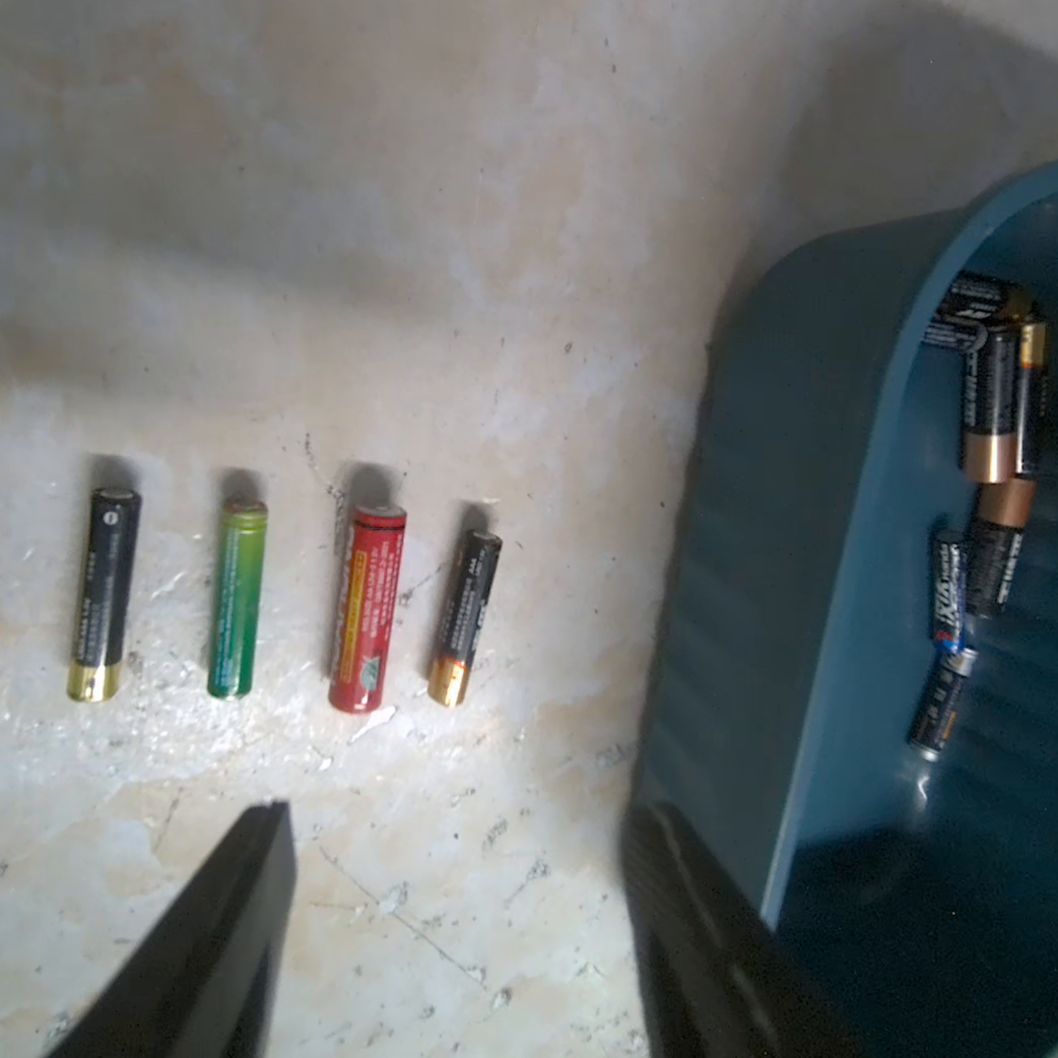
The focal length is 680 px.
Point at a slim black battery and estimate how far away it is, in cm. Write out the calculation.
Pixel: (113, 502)
Edges: (91, 701), (118, 488)
Size in the image = sqrt((118 - 91)^2 + (701 - 488)^2) = 215 px
Actual size: about 4.4 cm
Distance from the camera = focal length * actual size / size in the image = 680 * 4.4 / 215 = 13.9 cm
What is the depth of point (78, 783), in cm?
15.8
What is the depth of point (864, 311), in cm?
14.6
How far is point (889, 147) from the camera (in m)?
0.201
